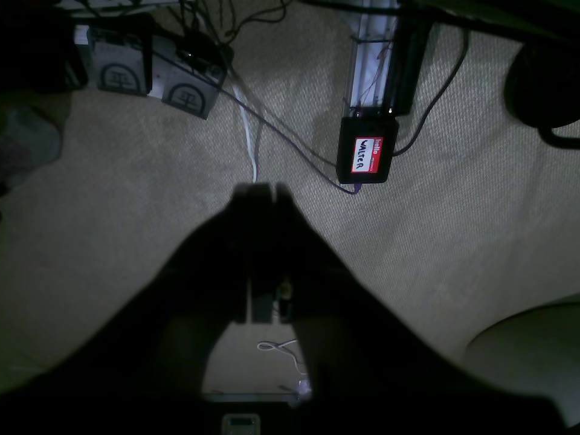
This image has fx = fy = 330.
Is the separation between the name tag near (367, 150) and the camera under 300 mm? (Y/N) N.
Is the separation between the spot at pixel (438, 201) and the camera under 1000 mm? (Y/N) Y.
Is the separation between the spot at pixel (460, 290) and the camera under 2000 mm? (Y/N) Y.
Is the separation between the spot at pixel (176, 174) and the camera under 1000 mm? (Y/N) Y.
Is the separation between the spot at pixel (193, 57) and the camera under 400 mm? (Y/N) N.
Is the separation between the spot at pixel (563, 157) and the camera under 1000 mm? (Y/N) Y.
